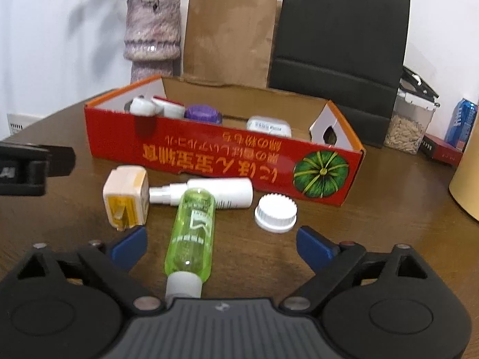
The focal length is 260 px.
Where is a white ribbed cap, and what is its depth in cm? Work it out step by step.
Pixel: (276, 211)
Opposite edges: (257, 206), (296, 221)
Size in the image = √((296 − 257)² + (221 − 206)²) = 42 px
True size ≈ 3.9 cm
Distance = focal length × true size / size in the image = 260 × 3.9 / 42 = 24.1 cm
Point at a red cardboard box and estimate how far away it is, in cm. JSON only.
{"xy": [301, 167], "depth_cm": 24.9}
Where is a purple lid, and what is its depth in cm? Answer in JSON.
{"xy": [202, 113], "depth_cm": 41.3}
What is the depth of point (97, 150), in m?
0.30
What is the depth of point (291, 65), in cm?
43.2
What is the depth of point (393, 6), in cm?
31.9
